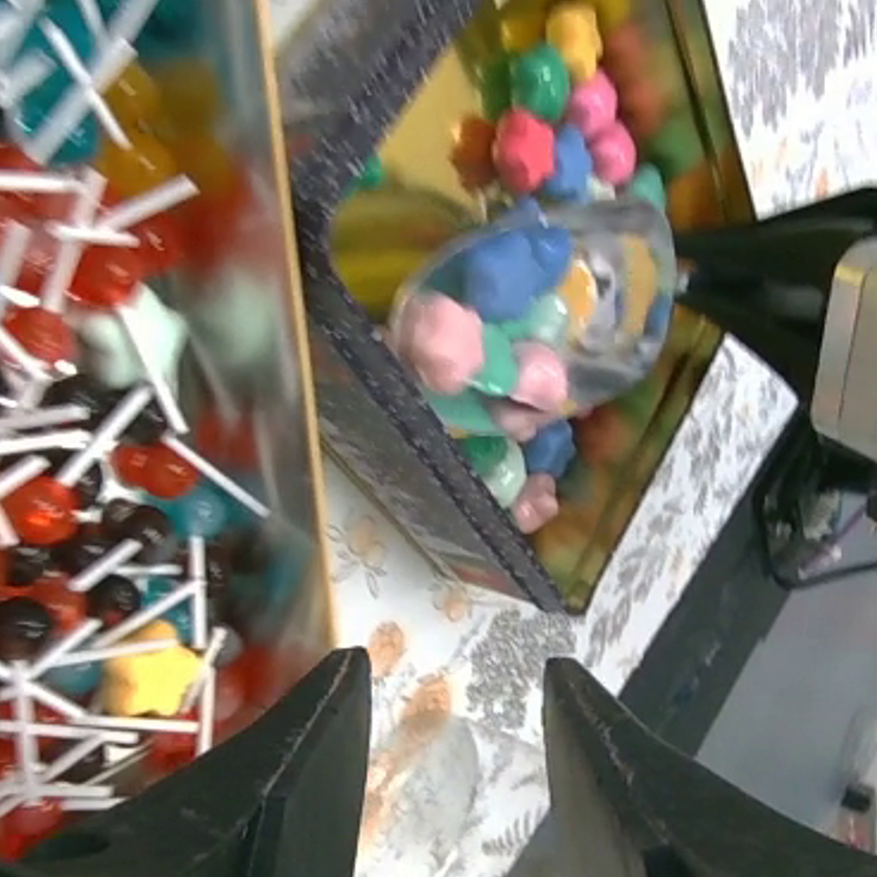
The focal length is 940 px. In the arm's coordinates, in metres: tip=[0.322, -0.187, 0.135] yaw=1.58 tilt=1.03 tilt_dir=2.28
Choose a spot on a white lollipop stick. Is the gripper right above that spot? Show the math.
White lollipop stick: pixel (208, 470)
Going straight down, the gripper lands at: (107, 562)
Gap right in the picture ~ 0.025 m
Gap up in the picture ~ 0.018 m
Picture right, in the arm's axes = (cos(yaw), sin(yaw)) = (cos(1.58), sin(1.58)) = (-0.009, 1.000)
Picture up, in the arm's axes = (-sin(yaw), cos(yaw)) = (-1.000, -0.009)
Move = gap right * picture right + gap up * picture up = 0.025 * (-0.009, 1.000) + 0.018 * (-1.000, -0.009) = (-0.018, 0.025) m
Goal = tip + move = (0.322, -0.187) + (-0.018, 0.025) = (0.304, -0.162) m
Length of the move = sqrt((-0.018)**2 + 0.025**2) = 0.031 m
Lined up (within 0.02 m)? 0.031 >= 0.02, so no
